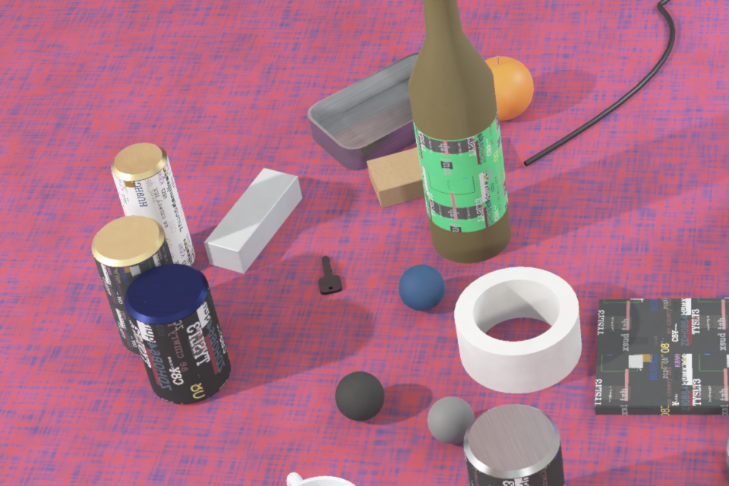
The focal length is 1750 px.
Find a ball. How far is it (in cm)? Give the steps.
Location: (449, 419)
Endpoints: (439, 439), (460, 398)
Apparent size = sqrt((460 - 439)^2 + (439 - 398)^2) = 46 px
Real size: about 3.9 cm
Depth = focal length * real size / apparent size = 1750 * 3.9 / 46 = 148.4 cm
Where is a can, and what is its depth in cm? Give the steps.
Location: (153, 194)
Endpoints: (125, 215), (179, 200)
Apparent size = sqrt((179 - 125)^2 + (215 - 200)^2) = 56 px
Real size: about 5.2 cm
Depth = focal length * real size / apparent size = 1750 * 5.2 / 56 = 162.5 cm
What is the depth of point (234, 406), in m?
1.55
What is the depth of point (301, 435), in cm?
151.4
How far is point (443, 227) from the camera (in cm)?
162.3
